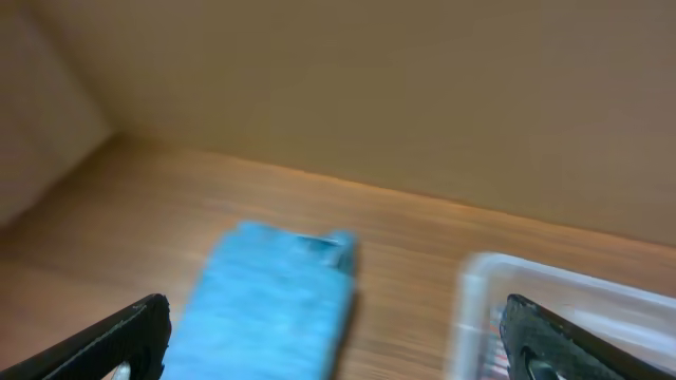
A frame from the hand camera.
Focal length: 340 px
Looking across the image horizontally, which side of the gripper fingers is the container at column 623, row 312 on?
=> Right
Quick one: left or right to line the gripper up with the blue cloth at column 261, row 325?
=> Left
